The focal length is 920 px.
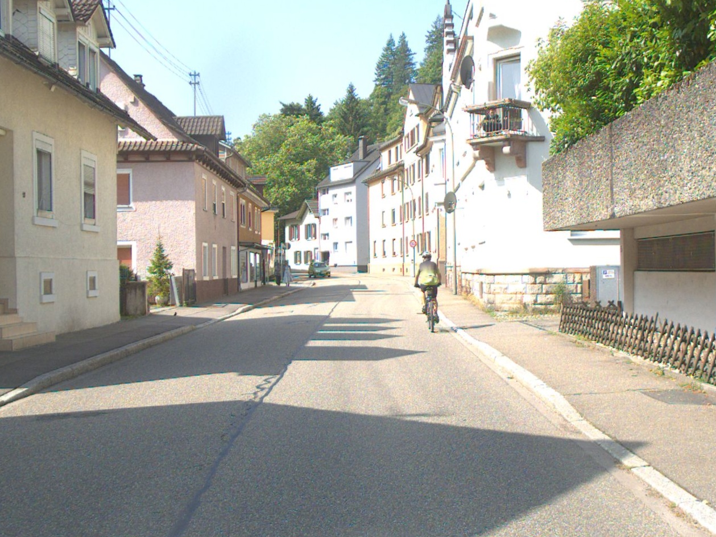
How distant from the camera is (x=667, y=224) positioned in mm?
15945

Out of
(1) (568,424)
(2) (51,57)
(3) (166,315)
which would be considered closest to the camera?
(1) (568,424)

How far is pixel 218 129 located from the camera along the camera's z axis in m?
45.8

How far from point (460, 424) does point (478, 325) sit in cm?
1334

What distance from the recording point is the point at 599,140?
13843mm

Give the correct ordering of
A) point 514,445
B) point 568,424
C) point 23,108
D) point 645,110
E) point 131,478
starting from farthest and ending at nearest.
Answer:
point 23,108 → point 645,110 → point 568,424 → point 514,445 → point 131,478

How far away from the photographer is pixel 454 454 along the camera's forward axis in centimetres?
749

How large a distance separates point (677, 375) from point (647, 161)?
103 inches

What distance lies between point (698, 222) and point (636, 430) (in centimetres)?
728

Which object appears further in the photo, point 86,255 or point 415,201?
point 415,201

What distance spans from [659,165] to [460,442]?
4.91m

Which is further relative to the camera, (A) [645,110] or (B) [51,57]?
(B) [51,57]

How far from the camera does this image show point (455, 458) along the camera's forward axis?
7.32 meters

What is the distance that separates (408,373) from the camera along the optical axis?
13.1m

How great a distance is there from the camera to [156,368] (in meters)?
15.3

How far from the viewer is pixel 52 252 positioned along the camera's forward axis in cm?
2012

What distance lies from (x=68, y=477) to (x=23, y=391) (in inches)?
239

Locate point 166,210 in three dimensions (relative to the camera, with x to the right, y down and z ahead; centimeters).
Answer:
(-741, -213, 3577)

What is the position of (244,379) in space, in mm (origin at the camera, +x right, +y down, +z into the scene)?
(-1556, 1454, 12750)

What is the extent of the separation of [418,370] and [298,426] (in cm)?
482

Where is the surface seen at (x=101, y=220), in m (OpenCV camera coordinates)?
(-6.54, -1.16, 23.68)

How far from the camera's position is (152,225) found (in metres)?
35.7

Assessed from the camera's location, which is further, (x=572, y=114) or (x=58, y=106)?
(x=58, y=106)
